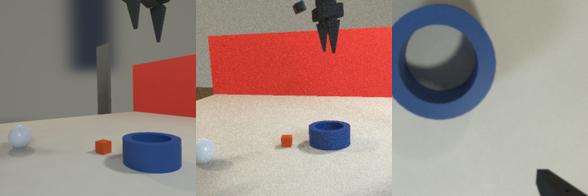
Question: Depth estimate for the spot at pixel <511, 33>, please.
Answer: 34.0cm

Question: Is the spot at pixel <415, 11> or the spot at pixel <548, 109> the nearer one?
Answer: the spot at pixel <415, 11>

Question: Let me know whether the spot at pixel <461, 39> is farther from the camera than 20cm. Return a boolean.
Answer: true

